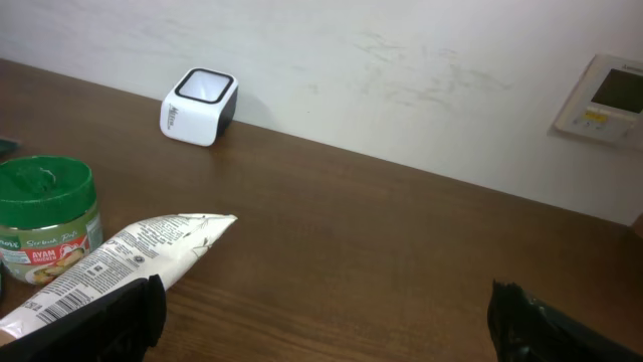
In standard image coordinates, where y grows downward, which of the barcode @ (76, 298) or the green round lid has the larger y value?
The barcode.
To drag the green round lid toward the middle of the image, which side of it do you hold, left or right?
Right.
